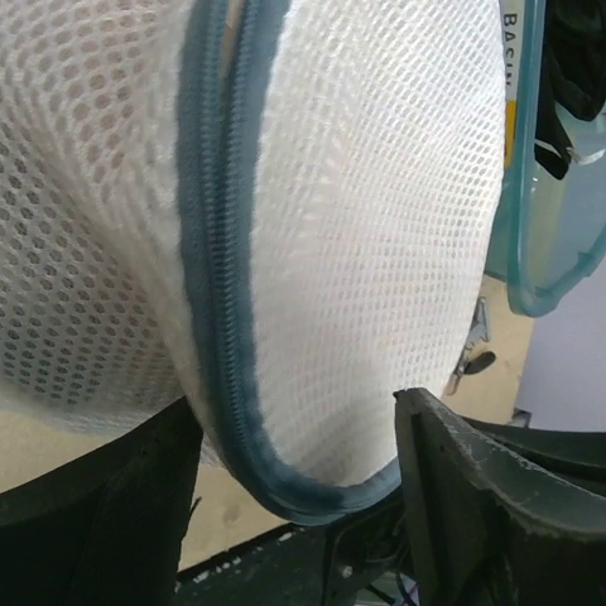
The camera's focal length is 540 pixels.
is the laundry bag at pixel (155, 202) on the gripper's right side
=> nope
Camera-to-laundry bag at pixel (155, 202) range, in cm? A rough figure will do.
=> about 9 centimetres
